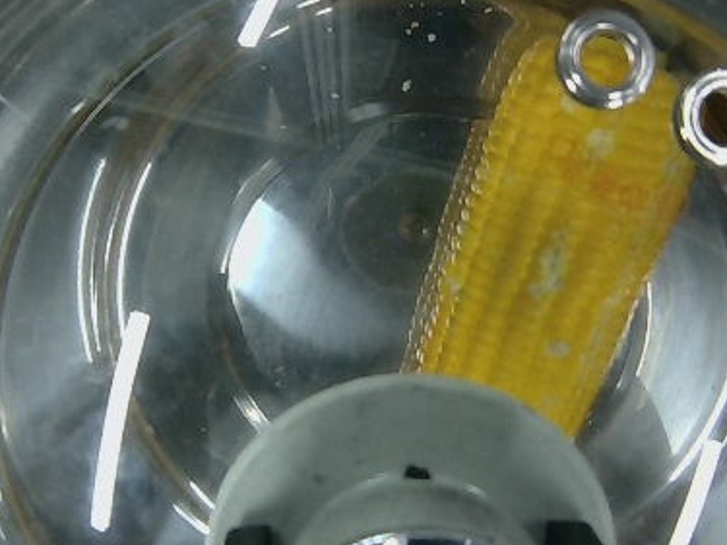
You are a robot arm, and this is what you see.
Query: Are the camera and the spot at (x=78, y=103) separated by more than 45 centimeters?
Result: no
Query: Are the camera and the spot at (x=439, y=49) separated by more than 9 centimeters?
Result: yes
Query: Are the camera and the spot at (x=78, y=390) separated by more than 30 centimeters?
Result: no
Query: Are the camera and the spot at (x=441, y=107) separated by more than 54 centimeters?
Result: no
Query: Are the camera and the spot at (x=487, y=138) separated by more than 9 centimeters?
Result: yes
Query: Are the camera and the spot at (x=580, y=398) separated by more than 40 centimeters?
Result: no
